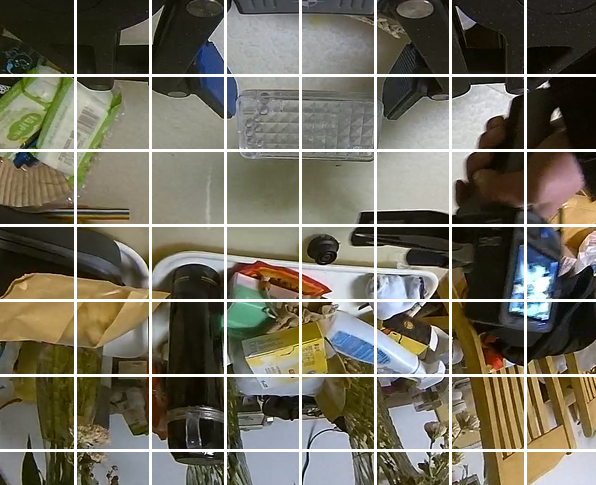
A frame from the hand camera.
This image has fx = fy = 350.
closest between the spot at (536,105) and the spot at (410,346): the spot at (536,105)
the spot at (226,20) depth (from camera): 24.7 centimeters
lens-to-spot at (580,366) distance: 83.8 centimeters
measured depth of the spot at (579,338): 66.7 centimeters
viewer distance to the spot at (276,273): 46.1 centimeters
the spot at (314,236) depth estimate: 44.3 centimeters
